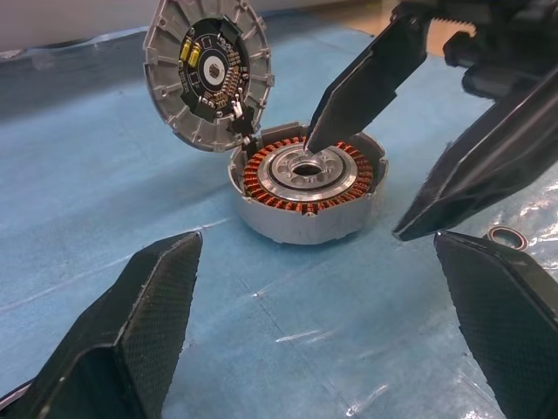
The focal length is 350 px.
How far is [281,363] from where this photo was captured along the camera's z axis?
13.9 centimetres

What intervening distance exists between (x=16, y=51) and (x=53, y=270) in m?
0.500

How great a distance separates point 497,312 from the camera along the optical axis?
7.7 cm

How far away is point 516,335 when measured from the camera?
0.232 feet

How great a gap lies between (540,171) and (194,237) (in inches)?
4.07

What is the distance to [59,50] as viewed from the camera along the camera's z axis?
0.500 meters

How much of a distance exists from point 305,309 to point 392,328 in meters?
0.038

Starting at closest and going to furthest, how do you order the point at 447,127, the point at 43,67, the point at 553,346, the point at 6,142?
the point at 553,346 < the point at 447,127 < the point at 6,142 < the point at 43,67

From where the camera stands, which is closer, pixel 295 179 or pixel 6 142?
pixel 295 179

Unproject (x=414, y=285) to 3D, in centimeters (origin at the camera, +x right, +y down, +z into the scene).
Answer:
(6.4, 3.5, 16.1)

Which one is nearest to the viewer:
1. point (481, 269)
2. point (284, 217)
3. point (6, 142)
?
point (481, 269)

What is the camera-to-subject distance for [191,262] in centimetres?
9.6

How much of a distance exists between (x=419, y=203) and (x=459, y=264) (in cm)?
2.5

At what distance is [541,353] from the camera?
0.210 feet

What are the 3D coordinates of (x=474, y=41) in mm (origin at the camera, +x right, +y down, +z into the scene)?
(76, -66, 132)

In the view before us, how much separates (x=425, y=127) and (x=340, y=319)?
18.6cm

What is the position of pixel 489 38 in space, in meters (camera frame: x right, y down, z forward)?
(0.078, -0.064, 0.125)

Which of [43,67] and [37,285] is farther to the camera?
[43,67]

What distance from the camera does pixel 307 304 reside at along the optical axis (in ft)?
0.520

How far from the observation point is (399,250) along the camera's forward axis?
0.178 m

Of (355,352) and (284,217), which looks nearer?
(355,352)

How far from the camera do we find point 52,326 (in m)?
0.163
